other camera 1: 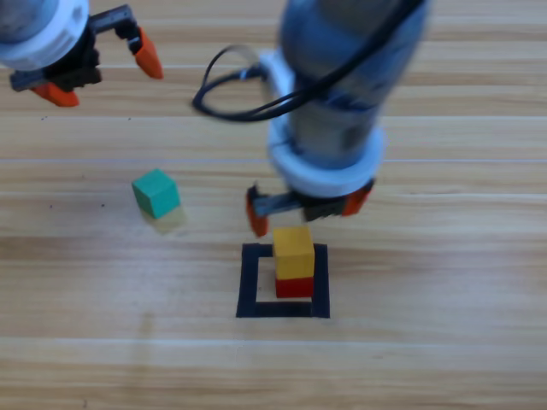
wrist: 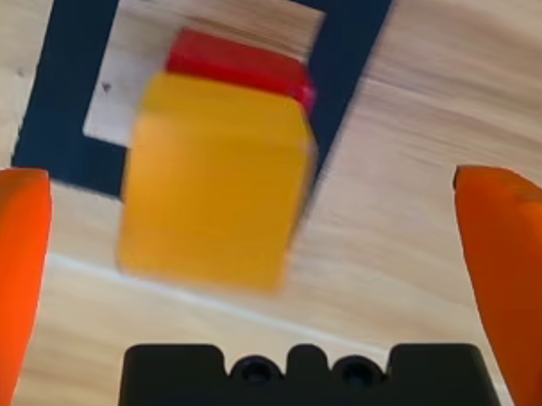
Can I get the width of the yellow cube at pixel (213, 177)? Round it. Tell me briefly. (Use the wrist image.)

I'd say 4 centimetres.

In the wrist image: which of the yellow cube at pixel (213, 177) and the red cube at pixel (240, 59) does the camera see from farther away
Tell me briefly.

The red cube, I'd say.

